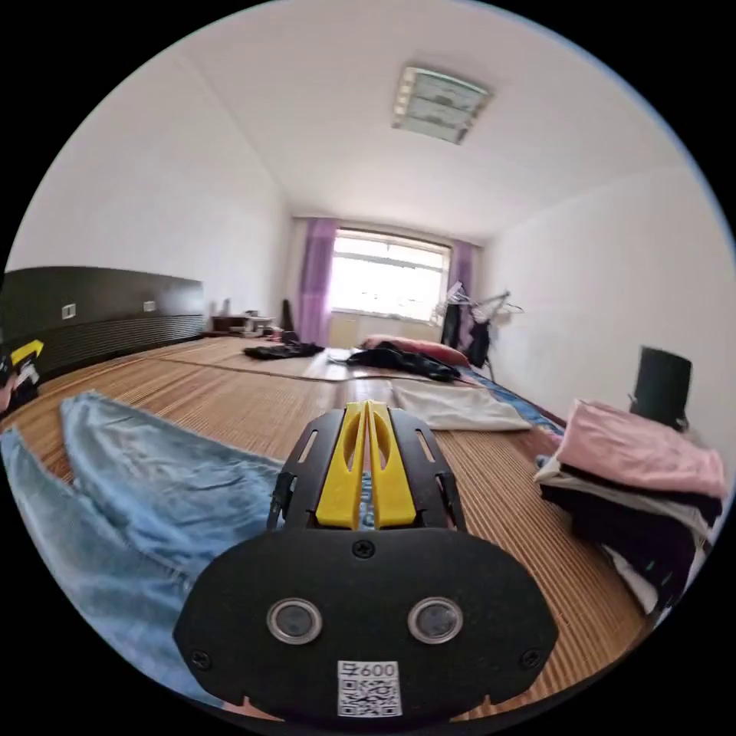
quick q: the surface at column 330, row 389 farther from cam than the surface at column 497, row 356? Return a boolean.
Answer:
false
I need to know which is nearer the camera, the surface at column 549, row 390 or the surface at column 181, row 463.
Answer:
the surface at column 181, row 463
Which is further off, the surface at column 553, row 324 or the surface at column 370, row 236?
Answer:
the surface at column 370, row 236
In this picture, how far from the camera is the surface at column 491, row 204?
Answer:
289 centimetres
